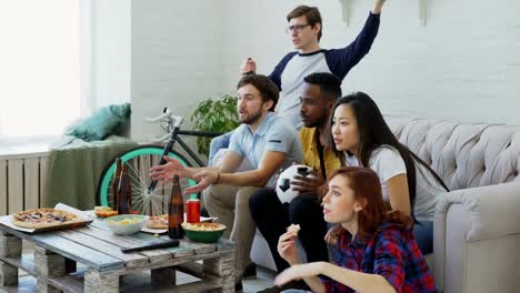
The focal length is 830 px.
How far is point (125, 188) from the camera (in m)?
3.58
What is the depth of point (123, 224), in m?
3.26
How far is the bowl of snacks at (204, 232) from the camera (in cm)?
317.4
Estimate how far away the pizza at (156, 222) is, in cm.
339.3
